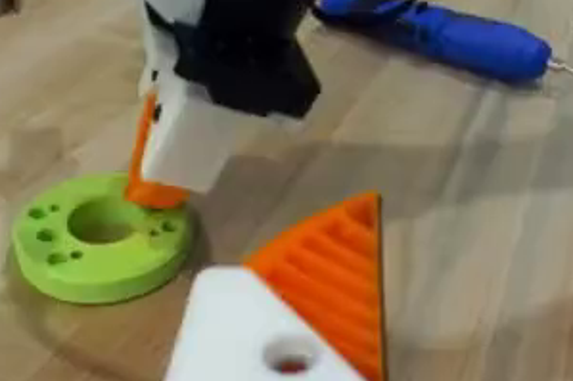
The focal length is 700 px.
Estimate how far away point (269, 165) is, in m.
0.461
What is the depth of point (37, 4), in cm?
59.1
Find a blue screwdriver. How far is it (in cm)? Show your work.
Pixel: (472, 43)
Endpoints: (441, 59), (453, 11)
Size in pixels = √((453 - 441)² + (59 - 11)²) = 49 px
True size ≈ 4.2 cm
Depth = focal length · true size / size in pixels = 700 · 4.2 / 49 = 60.0 cm
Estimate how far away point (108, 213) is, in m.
0.389
